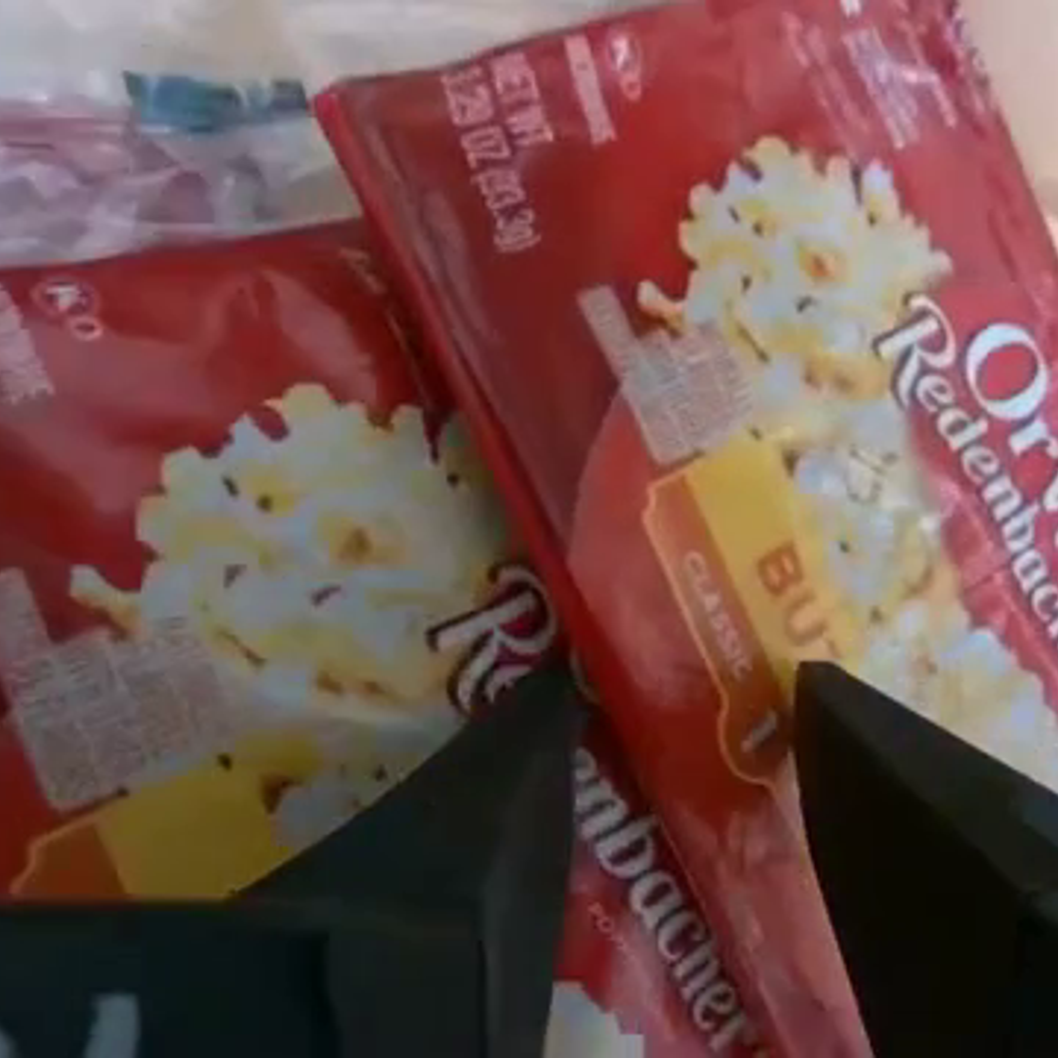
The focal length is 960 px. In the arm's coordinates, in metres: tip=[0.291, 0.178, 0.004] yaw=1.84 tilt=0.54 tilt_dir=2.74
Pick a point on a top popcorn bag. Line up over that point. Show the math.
Top popcorn bag: pixel (671, 589)
Spot straight below the gripper: (699, 697)
Offset right in the image ≈ -0.005 m
Offset up in the image ≈ 0.013 m
Image right, in the arm's axes = (cos(yaw), sin(yaw)) = (cos(1.84), sin(1.84)) = (-0.266, 0.964)
Image up, in the arm's axes = (-sin(yaw), cos(yaw)) = (-0.964, -0.266)
Move = offset right * image right + offset up * image up = -0.005 * (-0.266, 0.964) + 0.013 * (-0.964, -0.266) = (-0.011, -0.008) m
New position = tip + move = (0.291, 0.178) + (-0.011, -0.008) = (0.280, 0.170) m
Length of the move = sqrt((-0.011)^2 + (-0.008)^2) = 0.014 m
Lined up before the move (within 0.02 m)? 0.014 < 0.02, so yes
